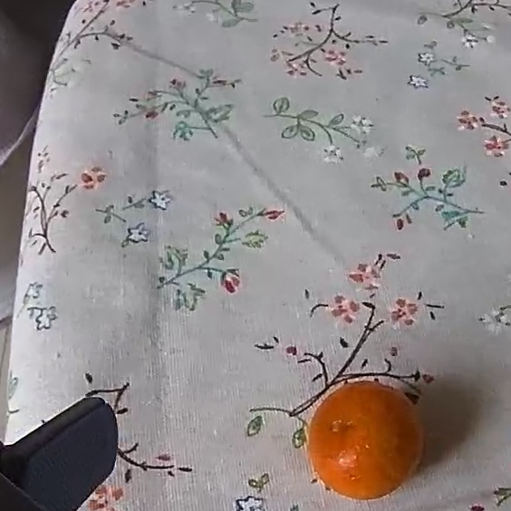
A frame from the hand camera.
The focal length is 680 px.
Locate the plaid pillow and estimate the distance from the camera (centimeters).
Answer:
I can't see the plaid pillow here.
